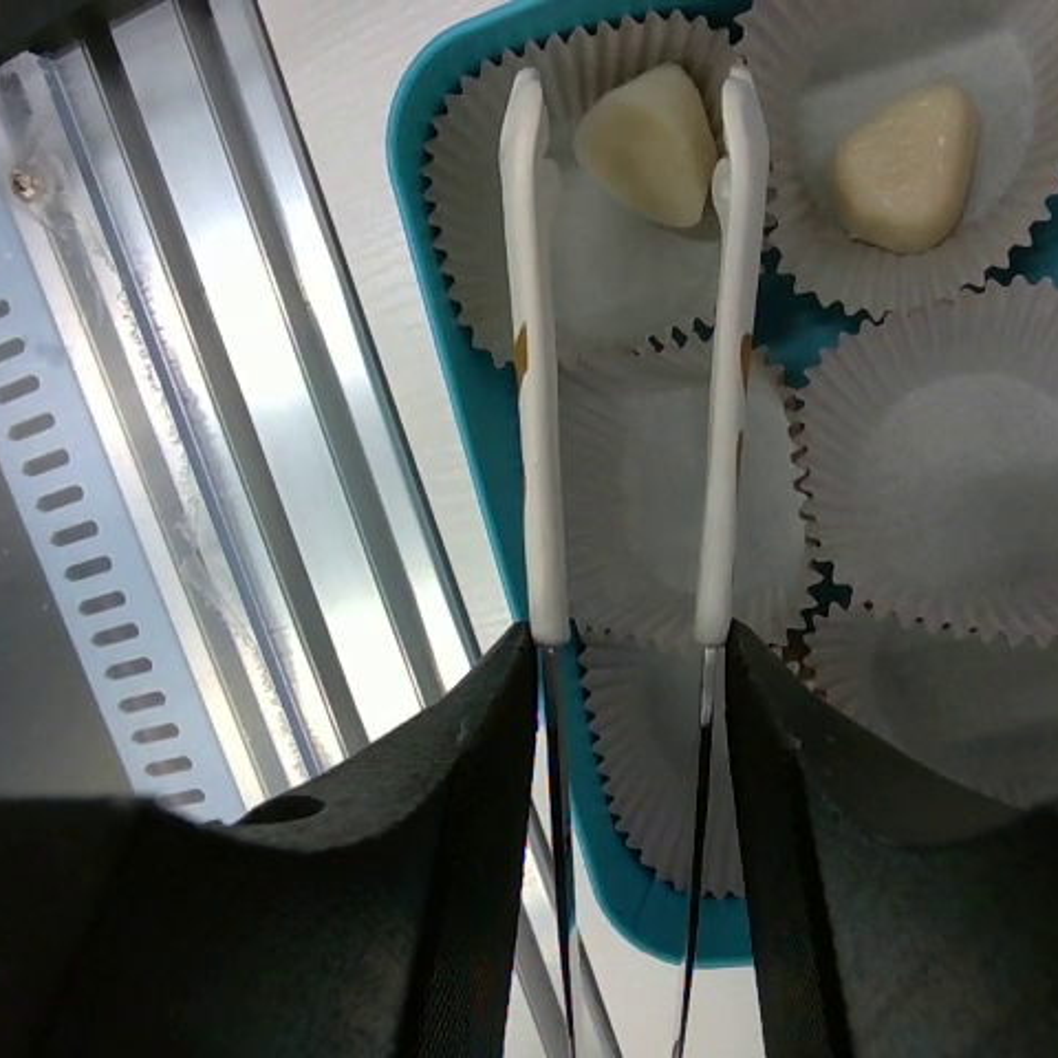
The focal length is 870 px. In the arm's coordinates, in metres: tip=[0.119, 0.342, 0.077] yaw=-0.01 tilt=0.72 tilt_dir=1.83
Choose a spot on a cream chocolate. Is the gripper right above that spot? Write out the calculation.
Cream chocolate: at (646, 137)
Going straight down, the gripper lands at: (664, 608)
Offset right in the picture: about -0.005 m
Offset up in the picture: about 0.093 m
Picture right, in the arm's axes = (cos(yaw), sin(yaw)) = (cos(-0.01), sin(-0.01)) = (1.000, -0.010)
Picture up, in the arm's axes = (-sin(yaw), cos(yaw)) = (0.010, 1.000)
Move = offset right * picture right + offset up * picture up = -0.005 * (1.000, -0.010) + 0.093 * (0.010, 1.000) = (-0.004, 0.093) m
Target = tip + move = (0.119, 0.342) + (-0.004, 0.093) = (0.115, 0.435) m
Length of the move = sqrt((-0.004)^2 + 0.093^2) = 0.093 m
Lined up (within 0.02 m)? 0.093 >= 0.02, so no
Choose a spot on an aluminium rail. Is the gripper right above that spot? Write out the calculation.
Aluminium rail: at (272, 441)
Going straight down, the gripper lands at: (664, 608)
Offset right in the picture: about -0.117 m
Offset up in the picture: about 0.030 m
Picture right, in the arm's axes = (cos(yaw), sin(yaw)) = (cos(-0.01), sin(-0.01)) = (1.000, -0.010)
Picture up, in the arm's axes = (-sin(yaw), cos(yaw)) = (0.010, 1.000)
Move = offset right * picture right + offset up * picture up = -0.117 * (1.000, -0.010) + 0.030 * (0.010, 1.000) = (-0.117, 0.031) m
Target = tip + move = (0.119, 0.342) + (-0.117, 0.031) = (0.002, 0.373) m
Length of the move = sqrt((-0.117)^2 + 0.031^2) = 0.121 m
Lined up (within 0.02 m)? 0.121 >= 0.02, so no
